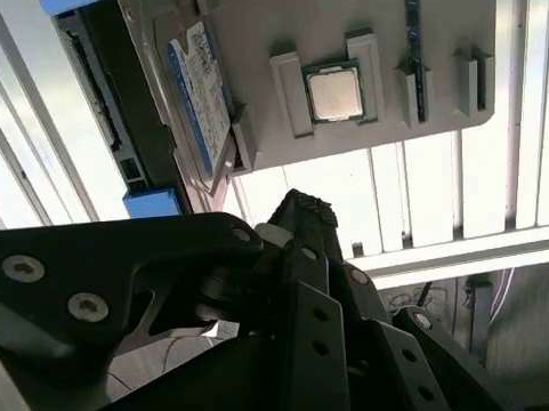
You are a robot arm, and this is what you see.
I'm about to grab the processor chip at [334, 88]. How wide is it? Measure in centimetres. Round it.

3

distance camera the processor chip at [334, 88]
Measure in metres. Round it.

0.28

